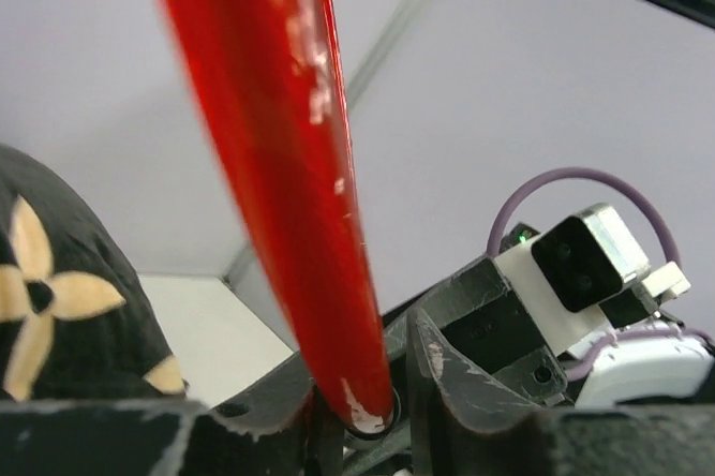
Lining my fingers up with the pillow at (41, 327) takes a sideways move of 29.3cm left.
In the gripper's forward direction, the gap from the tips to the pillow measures 12.7cm.
